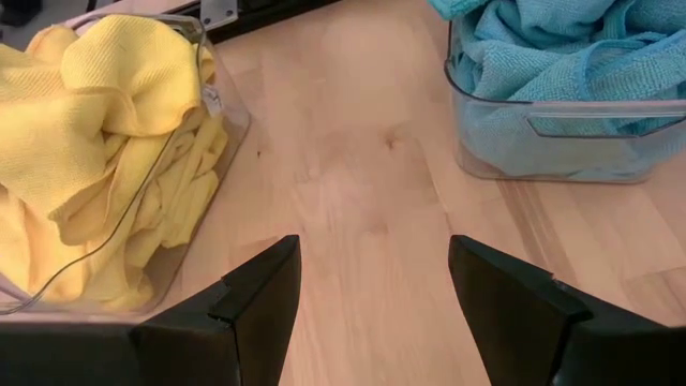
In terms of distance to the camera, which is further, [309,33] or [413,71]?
[309,33]

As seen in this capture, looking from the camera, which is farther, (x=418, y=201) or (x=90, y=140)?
(x=418, y=201)

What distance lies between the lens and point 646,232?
23.6 centimetres

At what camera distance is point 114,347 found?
0.035 metres

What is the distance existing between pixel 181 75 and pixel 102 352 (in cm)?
27.3

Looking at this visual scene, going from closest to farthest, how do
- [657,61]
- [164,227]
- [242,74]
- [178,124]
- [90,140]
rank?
1. [657,61]
2. [90,140]
3. [178,124]
4. [164,227]
5. [242,74]

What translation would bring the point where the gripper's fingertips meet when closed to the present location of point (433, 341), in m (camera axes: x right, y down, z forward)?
(0.051, 0.081, 0.129)

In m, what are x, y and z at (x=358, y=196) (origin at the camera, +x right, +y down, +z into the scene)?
(0.011, 0.000, 0.301)

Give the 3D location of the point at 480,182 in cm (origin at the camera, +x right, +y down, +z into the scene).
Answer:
(10.9, -1.1, 28.0)

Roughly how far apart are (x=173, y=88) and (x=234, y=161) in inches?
4.05

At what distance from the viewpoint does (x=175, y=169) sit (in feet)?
0.933

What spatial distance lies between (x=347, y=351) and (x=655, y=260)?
0.216 metres

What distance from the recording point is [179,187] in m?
0.293

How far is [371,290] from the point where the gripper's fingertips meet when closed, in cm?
16.3

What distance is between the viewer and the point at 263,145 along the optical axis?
35.2 centimetres

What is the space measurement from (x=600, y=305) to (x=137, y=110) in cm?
28.8

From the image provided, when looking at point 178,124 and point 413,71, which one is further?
point 413,71

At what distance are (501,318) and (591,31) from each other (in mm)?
225

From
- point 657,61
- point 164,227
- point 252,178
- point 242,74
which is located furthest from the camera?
point 242,74

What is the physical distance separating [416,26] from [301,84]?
0.455 feet

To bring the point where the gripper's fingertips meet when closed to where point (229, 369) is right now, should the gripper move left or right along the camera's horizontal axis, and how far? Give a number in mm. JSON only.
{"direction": "left", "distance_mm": 29}

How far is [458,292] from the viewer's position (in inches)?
3.96

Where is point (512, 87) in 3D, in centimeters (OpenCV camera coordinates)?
(10.4, -6.8, 21.4)

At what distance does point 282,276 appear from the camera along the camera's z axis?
0.083 meters

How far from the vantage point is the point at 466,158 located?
292 mm

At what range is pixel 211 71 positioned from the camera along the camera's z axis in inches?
12.07

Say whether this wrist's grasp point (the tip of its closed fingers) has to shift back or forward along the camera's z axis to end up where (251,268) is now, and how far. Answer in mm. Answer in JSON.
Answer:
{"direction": "back", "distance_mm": 29}
